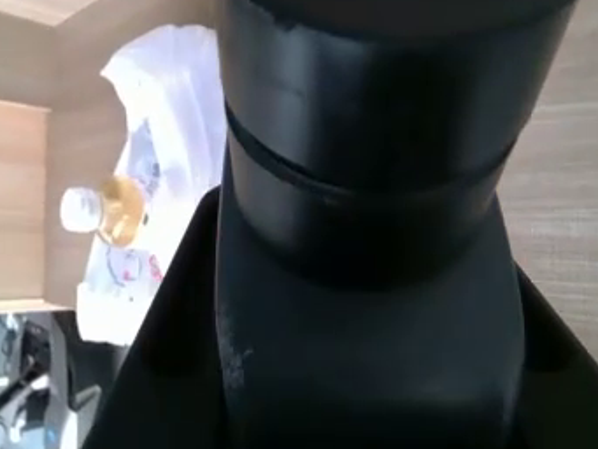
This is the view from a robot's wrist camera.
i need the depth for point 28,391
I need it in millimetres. 2185
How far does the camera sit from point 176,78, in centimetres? 49.7
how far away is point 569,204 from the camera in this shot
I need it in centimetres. 38.4
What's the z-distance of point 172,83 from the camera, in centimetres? 49.3
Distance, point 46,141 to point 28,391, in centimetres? 159.2
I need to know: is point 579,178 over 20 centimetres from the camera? yes
